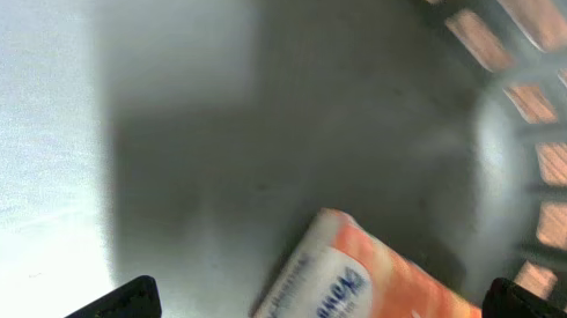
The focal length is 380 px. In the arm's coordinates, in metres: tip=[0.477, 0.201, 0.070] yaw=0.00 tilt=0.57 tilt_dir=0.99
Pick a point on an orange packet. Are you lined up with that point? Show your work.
Orange packet: at (356, 315)
Going straight down, the gripper lands at: (279, 262)
Offset right in the image ≈ 0.020 m
Offset up in the image ≈ -0.013 m
Image right, in the arm's axes = (cos(yaw), sin(yaw)) = (cos(0.00), sin(0.00)) = (1.000, 0.000)
Image up, in the arm's axes = (-sin(yaw), cos(yaw)) = (0.000, 1.000)
Move = offset right × image right + offset up × image up = 0.020 × (1.000, 0.000) + (-0.013) × (0.000, 1.000) = (0.020, -0.013) m
Target = tip + move = (0.477, 0.201) + (0.020, -0.013) = (0.497, 0.188) m
Length of the move = √(0.020² + (-0.013)²) = 0.024 m
Lined up (within 0.02 m)? 0.024 ≥ 0.02, so no
